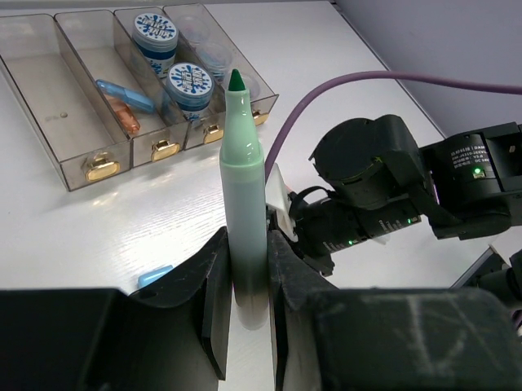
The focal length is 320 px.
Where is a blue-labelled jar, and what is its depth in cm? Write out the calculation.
Position in the image: (155, 32)
Opposite edges: (142, 52), (177, 29)
Apparent span = sqrt((177 - 142)**2 + (52 - 29)**2) = 42 px
Physical span ~ 6.3 cm
Depth = focal length * physical span / apparent span = 320 * 6.3 / 42 = 48.0 cm
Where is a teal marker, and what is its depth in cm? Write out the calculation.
Position in the image: (241, 158)
Opposite edges: (224, 200), (264, 198)
Apparent span = sqrt((264 - 224)**2 + (200 - 198)**2) = 40 px
Physical span ~ 1.3 cm
Depth = focal length * physical span / apparent span = 320 * 1.3 / 40 = 10.4 cm
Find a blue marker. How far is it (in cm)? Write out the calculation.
Position in the image: (133, 98)
Opposite edges: (98, 85), (154, 107)
Apparent span = sqrt((154 - 98)**2 + (107 - 85)**2) = 60 px
Physical span ~ 7.8 cm
Depth = focal length * physical span / apparent span = 320 * 7.8 / 60 = 41.6 cm
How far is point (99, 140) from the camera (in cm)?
42.4
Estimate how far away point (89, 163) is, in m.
0.355
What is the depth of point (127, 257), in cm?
37.0
